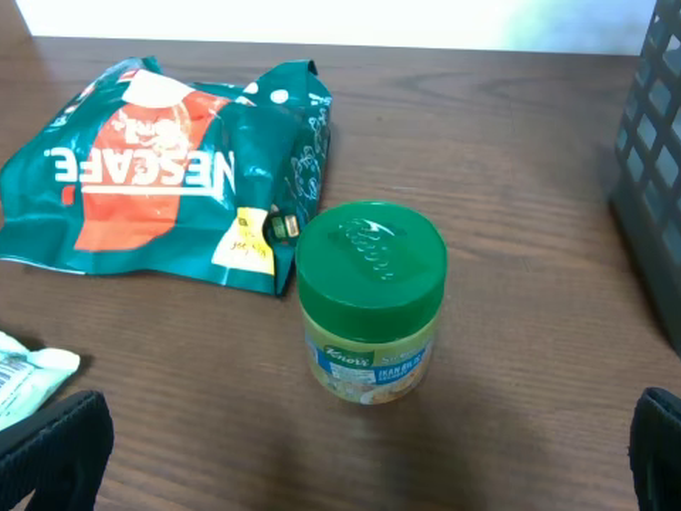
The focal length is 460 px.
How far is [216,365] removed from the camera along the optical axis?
0.255m

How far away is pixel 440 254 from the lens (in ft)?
0.645

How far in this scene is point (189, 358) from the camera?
25.8 centimetres

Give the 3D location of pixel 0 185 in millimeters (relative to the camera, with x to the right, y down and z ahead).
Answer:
(-220, -45, 291)

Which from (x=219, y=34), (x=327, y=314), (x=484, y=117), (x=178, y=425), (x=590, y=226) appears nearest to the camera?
(x=327, y=314)

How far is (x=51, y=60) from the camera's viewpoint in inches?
22.17

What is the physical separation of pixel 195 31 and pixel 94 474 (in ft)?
2.035

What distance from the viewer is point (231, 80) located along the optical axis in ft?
1.671

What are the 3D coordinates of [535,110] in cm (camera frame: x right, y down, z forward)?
(18.9, -14.1, 44.8)

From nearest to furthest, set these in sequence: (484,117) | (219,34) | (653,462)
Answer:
1. (653,462)
2. (484,117)
3. (219,34)

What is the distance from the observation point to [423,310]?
7.46 inches

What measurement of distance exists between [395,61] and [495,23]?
0.409ft

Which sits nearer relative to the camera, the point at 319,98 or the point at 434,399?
the point at 434,399

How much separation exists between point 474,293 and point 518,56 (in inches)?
14.82

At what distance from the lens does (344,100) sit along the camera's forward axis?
1.538 feet

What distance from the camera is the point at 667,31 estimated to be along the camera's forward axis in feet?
0.877

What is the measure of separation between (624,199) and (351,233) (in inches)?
9.47

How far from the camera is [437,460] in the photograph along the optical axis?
0.714ft

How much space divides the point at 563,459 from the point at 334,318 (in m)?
0.132

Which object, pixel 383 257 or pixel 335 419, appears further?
pixel 335 419

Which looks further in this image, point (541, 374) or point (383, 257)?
point (541, 374)

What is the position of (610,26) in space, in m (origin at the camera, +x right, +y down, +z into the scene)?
(0.303, -0.257, 0.517)

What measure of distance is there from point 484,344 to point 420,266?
9.7cm
